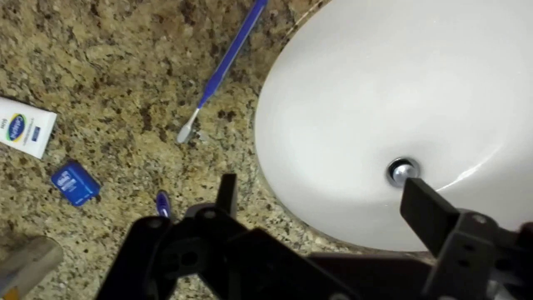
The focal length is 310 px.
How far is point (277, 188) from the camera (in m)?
0.398
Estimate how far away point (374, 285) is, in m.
0.085
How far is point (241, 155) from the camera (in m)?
0.378
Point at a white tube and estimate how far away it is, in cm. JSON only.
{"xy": [26, 122], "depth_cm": 37.4}
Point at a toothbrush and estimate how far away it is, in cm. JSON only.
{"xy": [217, 77], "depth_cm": 34.1}
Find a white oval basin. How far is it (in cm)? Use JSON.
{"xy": [400, 78], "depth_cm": 34.0}
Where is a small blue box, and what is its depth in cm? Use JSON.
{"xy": [73, 180], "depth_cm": 39.2}
